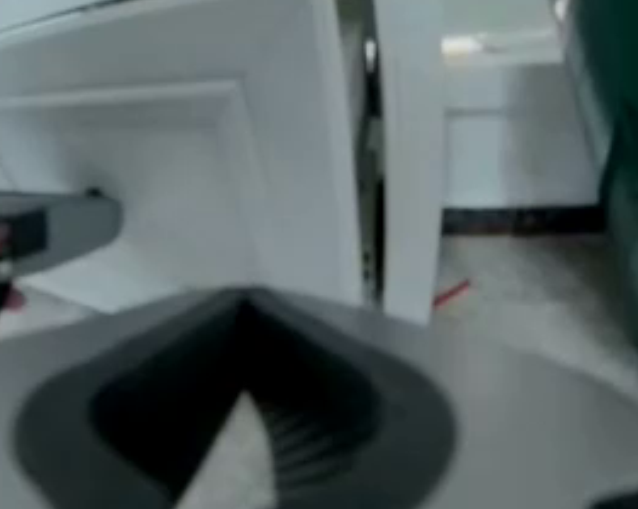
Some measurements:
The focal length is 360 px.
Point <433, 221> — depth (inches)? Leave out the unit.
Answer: 14.1
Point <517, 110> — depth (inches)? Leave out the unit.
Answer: 27.8
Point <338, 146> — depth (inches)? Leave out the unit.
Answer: 5.6
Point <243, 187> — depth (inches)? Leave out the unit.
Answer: 6.4
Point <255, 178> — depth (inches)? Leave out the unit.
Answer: 6.2
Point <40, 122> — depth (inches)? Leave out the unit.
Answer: 6.3
